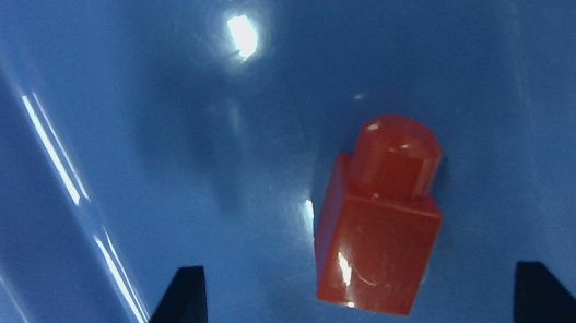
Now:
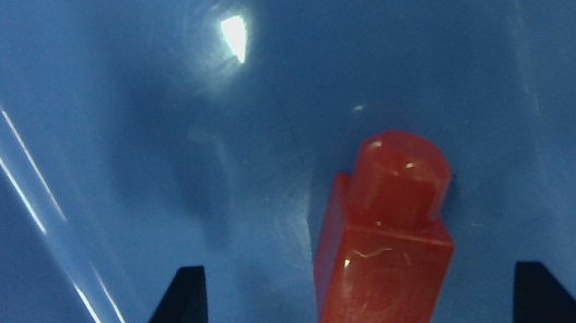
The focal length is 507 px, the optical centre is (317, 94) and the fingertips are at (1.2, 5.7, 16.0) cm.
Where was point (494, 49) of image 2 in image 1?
[487, 46]
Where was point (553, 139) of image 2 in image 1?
[539, 132]
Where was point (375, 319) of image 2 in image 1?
[369, 282]
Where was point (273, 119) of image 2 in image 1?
[283, 101]
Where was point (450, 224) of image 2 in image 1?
[440, 200]
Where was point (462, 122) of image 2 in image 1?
[455, 111]
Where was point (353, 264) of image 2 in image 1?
[351, 231]
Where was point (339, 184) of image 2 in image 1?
[340, 161]
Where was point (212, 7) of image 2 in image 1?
out of view
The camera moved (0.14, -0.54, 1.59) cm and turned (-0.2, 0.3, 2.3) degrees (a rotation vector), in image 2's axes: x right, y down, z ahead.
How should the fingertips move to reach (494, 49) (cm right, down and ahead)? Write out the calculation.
In image 1: (487, 46)
Lens distortion: small
With the camera's turn undone = (487, 46) rotated by (0.2, -0.3, -2.3) degrees = (482, 38)
Shift in x = 482 - 494 = -12 px
Pixels from centre = 482 - 317 = 165 px
Depth = (focal length · move right - pixels from centre · move ahead) / shift = (507 · 0.14 - 165 · 1.59) / (-12) = (70.98 - 262.35) / (-12) = -191.37 / (-12) = 15.9 cm
Right of the camera = (x - centre x) · depth / focal length = (494 - 317) · 15.9 / 507 = 5.6 cm
Down from the camera = (y - centre y) · depth / focal length = (49 - 94) · 15.9 / 507 = -1.4 cm
From the fingertips = (right, down, depth) - fingertips = (5.6, -1.4, 15.9) - (1.2, 5.7, 16.0) = (4.4, -7.1, -0.1) cm
Between the fingers? no
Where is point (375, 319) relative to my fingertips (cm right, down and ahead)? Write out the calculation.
In image 1: (369, 282)
Lens distortion: small
With the camera's turn undone = (369, 282) rotated by (0.2, -0.3, -2.3) degrees = (374, 278)
Shift in y = 278 - 319 = -41 px
Pixels from centre = 278 - 94 = 184 px
Depth = (focal length · move down - pixels from centre · move ahead) / shift = (507 · (-0.54) - 184 · 1.59) / (-41) = (-273.78 - 292.56) / (-41) = -566.34 / (-41) = 13.8 cm
Right of the camera = (x - centre x) · depth / focal length = (375 - 317) · 13.8 / 507 = 1.6 cm
Down from the camera = (y - centre y) · depth / focal length = (319 - 94) · 13.8 / 507 = 6.1 cm
From the fingertips = (right, down, depth) - fingertips = (1.6, 6.1, 13.8) - (1.2, 5.7, 16.0) = (0.4, 0.4, -2.2) cm
Between the fingers? yes
